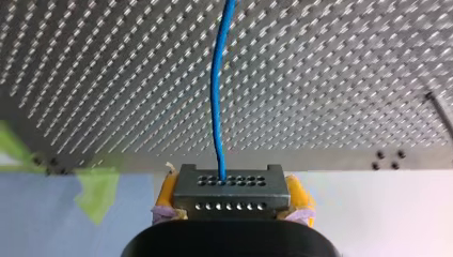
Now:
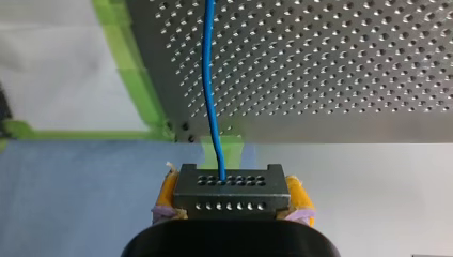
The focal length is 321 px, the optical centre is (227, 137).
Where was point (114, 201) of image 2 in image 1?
out of view
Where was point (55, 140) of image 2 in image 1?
out of view
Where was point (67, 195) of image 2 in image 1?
out of view
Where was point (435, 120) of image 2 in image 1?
[280, 155]
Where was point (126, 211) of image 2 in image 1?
[13, 239]
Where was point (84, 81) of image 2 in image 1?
out of view
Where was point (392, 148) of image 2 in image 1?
hidden
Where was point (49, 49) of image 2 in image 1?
out of view
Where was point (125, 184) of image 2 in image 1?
[9, 212]
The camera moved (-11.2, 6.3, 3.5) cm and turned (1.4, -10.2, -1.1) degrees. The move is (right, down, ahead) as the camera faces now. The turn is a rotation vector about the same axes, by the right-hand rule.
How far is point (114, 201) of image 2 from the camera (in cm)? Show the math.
Same point in image 1: out of view, so can't triangulate
Depth ~ 73.3 cm
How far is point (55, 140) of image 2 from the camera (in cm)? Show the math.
Same point in image 1: out of view, so can't triangulate
Depth ~ 64.4 cm
